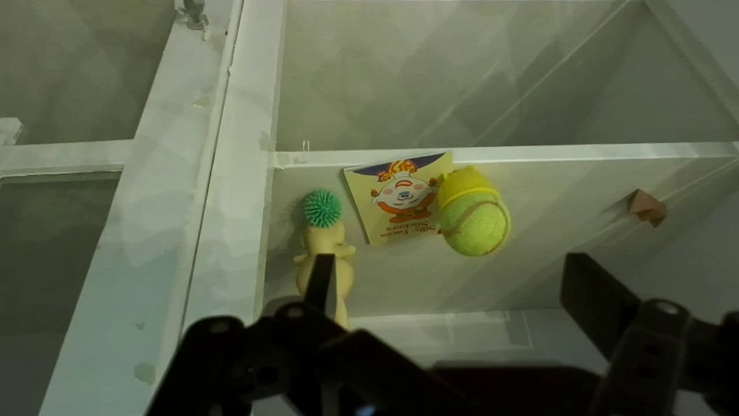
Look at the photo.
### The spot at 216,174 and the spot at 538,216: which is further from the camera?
spot at 538,216

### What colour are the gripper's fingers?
Black

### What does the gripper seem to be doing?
Reaching for items in a shelf bin

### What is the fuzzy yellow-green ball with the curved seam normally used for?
Playing tennis

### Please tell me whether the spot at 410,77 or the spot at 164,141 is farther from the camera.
spot at 410,77

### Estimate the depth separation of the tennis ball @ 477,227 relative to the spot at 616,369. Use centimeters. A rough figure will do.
28

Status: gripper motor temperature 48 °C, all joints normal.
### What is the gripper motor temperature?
The gripper motor temperature is 48 °C.

